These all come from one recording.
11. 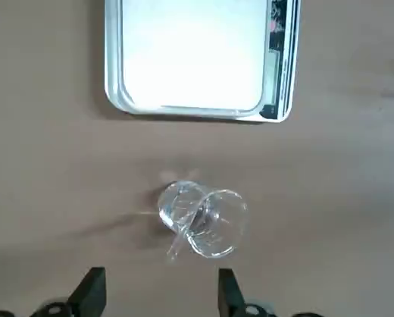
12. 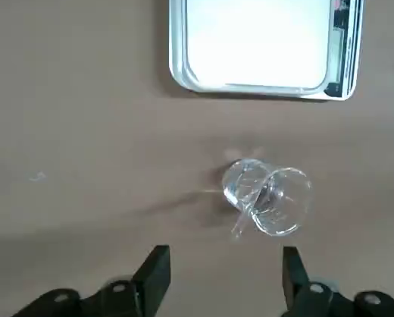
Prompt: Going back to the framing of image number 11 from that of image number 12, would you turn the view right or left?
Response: right

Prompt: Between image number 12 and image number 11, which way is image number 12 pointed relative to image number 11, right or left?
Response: left

